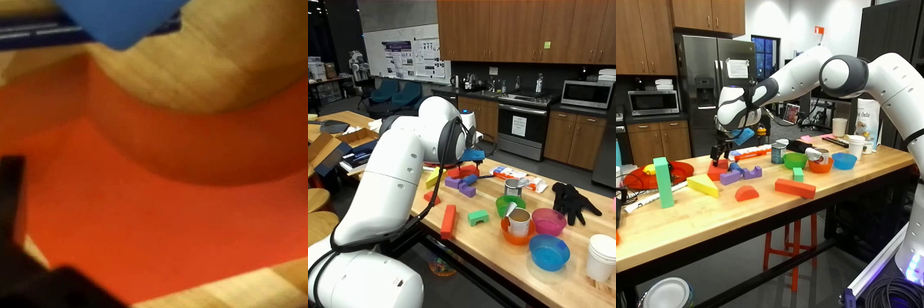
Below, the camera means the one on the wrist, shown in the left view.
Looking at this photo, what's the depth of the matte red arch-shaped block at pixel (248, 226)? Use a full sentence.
The distance from the camera to the matte red arch-shaped block at pixel (248, 226) is 173 mm.
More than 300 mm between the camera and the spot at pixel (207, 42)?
no
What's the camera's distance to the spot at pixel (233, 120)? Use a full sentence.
Seen from the camera, the spot at pixel (233, 120) lies at a depth of 192 mm.
